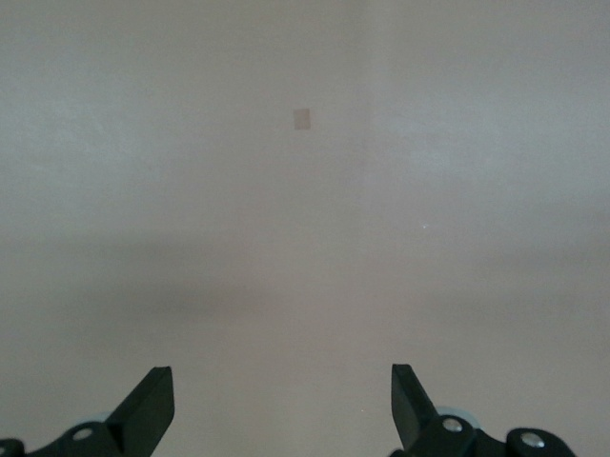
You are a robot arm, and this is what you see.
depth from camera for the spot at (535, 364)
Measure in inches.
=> 23.6 inches
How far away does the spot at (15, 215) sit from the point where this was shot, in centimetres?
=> 54.5 centimetres
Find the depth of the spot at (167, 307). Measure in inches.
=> 22.5 inches
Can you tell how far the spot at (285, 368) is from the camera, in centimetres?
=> 59.1 centimetres
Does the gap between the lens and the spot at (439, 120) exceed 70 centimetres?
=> No
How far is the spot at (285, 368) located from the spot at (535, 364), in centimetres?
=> 40.9 centimetres
